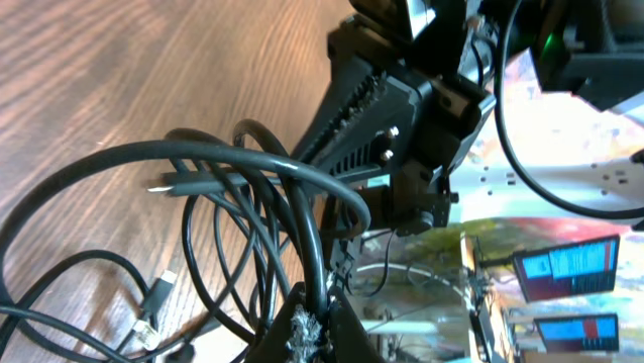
**Depth of pixel <23, 151> from the viewer?
A. 20 cm
B. 30 cm
C. 13 cm**
A

**How distant is pixel <23, 151> from pixel <299, 68>?
A. 4 cm
B. 8 cm
C. 17 cm
D. 36 cm**
D

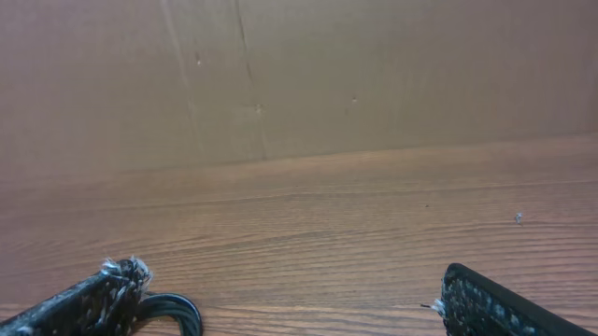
**Depth of pixel <445, 143> from the viewer?
A. 84 cm
B. 43 cm
C. 60 cm**
C

**How distant is pixel <378, 256> from pixel <432, 53>?
A. 18 cm
B. 81 cm
C. 39 cm**
C

